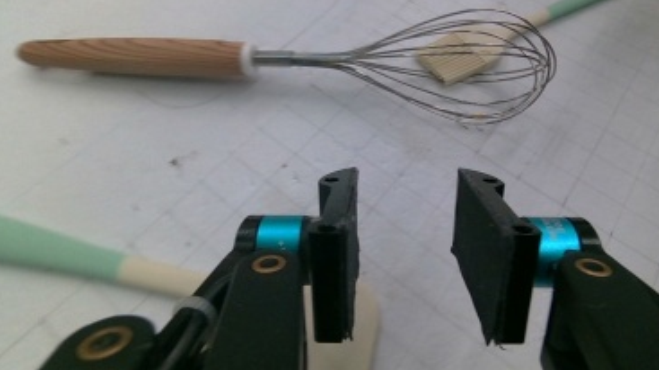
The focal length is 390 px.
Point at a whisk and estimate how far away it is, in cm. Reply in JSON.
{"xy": [498, 92], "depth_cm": 22.0}
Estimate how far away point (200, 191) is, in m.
0.180
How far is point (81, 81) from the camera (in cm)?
20.8
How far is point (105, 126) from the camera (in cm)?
19.5
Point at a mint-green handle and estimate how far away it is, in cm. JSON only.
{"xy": [27, 245], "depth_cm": 15.8}
